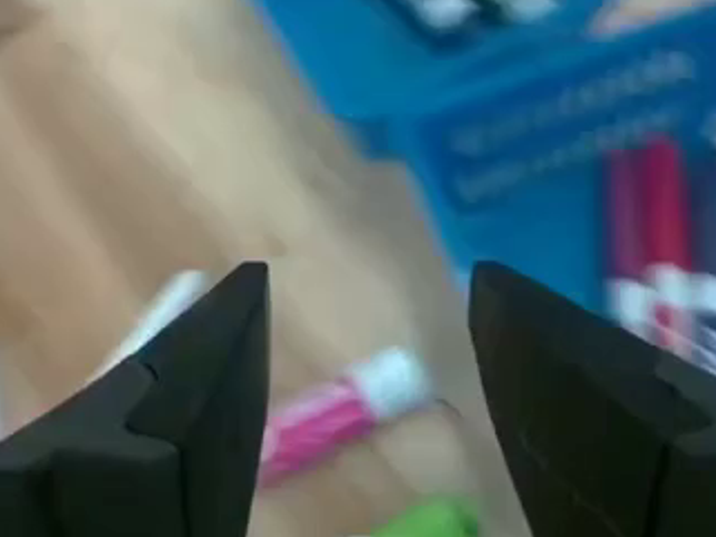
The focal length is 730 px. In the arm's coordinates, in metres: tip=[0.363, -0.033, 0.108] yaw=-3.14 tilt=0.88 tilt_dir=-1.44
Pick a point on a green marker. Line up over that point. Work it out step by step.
Green marker: pixel (436, 529)
Spot straight below the gripper: (399, 426)
Error right in the image: about 0.008 m
Error up in the image: about -0.028 m
Image right, in the arm's axes = (cos(yaw), sin(yaw)) = (cos(-3.14), sin(-3.14)) = (-1.000, -0.002)
Image up, in the arm's axes = (-sin(yaw), cos(yaw)) = (0.002, -1.000)
Move = error right * image right + error up * image up = 0.008 * (-1.000, -0.002) + (-0.028) * (0.002, -1.000) = (-0.008, 0.028) m
Goal = tip + move = (0.363, -0.033) + (-0.008, 0.028) = (0.355, -0.005) m
Length of the move = sqrt((-0.008)^2 + 0.028^2) = 0.029 m
Lined up already (within 0.02 m)? 0.029 >= 0.02, so no
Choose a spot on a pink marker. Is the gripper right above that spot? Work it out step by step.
Pink marker: pixel (380, 391)
Spot straight below the gripper: (399, 426)
Error right in the image: about -0.005 m
Error up in the image: about 0.007 m
Image right, in the arm's axes = (cos(yaw), sin(yaw)) = (cos(-3.14), sin(-3.14)) = (-1.000, -0.002)
Image up, in the arm's axes = (-sin(yaw), cos(yaw)) = (0.002, -1.000)
Move = error right * image right + error up * image up = -0.005 * (-1.000, -0.002) + 0.007 * (0.002, -1.000) = (0.005, -0.007) m
Goal = tip + move = (0.363, -0.033) + (0.005, -0.007) = (0.368, -0.040) m
Length of the move = sqrt(0.005^2 + (-0.007)^2) = 0.009 m
Lined up (within 0.02 m)? 0.009 < 0.02, so yes
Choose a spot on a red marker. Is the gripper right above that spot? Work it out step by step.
Red marker: pixel (663, 172)
Spot straight below the gripper: (399, 426)
Error right in the image: about 0.088 m
Error up in the image: about 0.073 m
Image right, in the arm's axes = (cos(yaw), sin(yaw)) = (cos(-3.14), sin(-3.14)) = (-1.000, -0.002)
Image up, in the arm's axes = (-sin(yaw), cos(yaw)) = (0.002, -1.000)
Move = error right * image right + error up * image up = 0.088 * (-1.000, -0.002) + 0.073 * (0.002, -1.000) = (-0.088, -0.073) m
Goal = tip + move = (0.363, -0.033) + (-0.088, -0.073) = (0.275, -0.106) m
Length of the move = sqrt((-0.088)^2 + (-0.073)^2) = 0.114 m
Lined up (within 0.02 m)? 0.114 >= 0.02, so no
